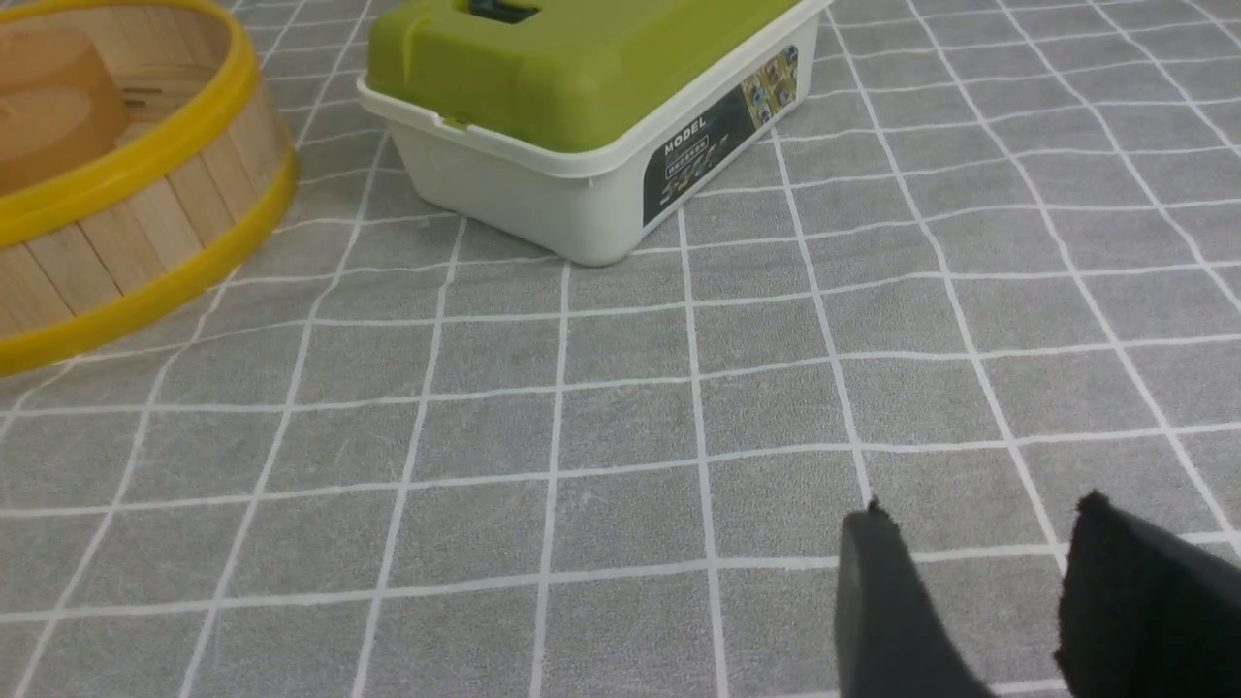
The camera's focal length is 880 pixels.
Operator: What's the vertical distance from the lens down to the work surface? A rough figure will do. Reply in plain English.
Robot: The lens's height over the work surface is 21 centimetres.
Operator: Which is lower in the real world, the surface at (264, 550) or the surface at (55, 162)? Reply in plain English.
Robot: The one that's lower is the surface at (264, 550).
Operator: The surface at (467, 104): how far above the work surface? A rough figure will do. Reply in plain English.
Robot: The surface at (467, 104) is 7 centimetres above the work surface.
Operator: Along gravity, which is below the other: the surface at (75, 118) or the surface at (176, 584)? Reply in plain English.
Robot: The one that's lower is the surface at (176, 584).
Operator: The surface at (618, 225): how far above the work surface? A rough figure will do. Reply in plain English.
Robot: Measured up from the work surface, the surface at (618, 225) is at 2 centimetres.
